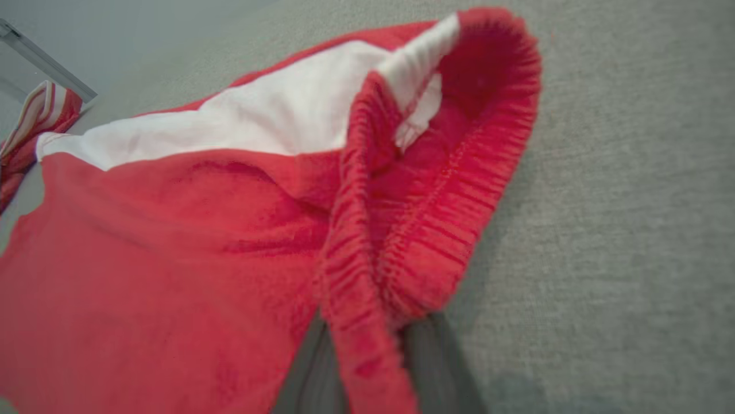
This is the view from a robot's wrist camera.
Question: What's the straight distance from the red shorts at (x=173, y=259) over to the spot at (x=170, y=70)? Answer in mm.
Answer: 259 millimeters

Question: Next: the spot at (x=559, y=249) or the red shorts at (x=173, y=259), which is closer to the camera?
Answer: The spot at (x=559, y=249)

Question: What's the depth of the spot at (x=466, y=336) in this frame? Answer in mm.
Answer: 77 millimeters

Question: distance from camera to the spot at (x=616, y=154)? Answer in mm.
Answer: 83 millimeters

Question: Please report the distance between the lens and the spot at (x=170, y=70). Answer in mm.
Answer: 280 millimeters

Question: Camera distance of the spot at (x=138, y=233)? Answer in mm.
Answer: 123 millimeters

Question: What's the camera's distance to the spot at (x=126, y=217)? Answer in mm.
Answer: 129 millimeters

